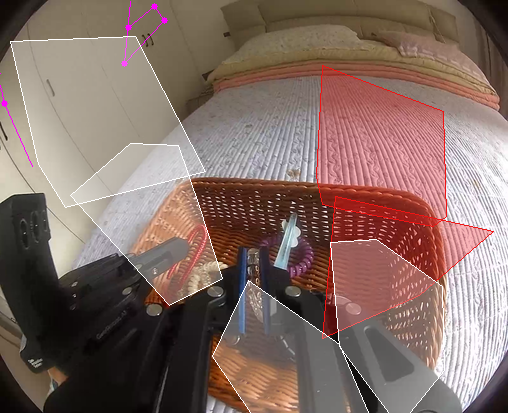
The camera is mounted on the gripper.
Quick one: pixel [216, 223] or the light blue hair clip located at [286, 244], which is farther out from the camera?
Pixel [216, 223]
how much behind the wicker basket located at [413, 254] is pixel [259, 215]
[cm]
9.1 cm
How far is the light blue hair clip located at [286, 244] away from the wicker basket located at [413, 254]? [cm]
11.9 cm
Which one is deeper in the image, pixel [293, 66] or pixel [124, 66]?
Pixel [124, 66]
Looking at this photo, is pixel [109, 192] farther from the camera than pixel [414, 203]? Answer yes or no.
Yes
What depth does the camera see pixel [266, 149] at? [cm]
36.0 cm
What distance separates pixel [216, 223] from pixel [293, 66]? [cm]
83.9 cm
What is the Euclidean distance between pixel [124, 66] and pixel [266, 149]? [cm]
131.2 cm
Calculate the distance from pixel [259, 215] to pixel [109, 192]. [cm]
115.3 cm
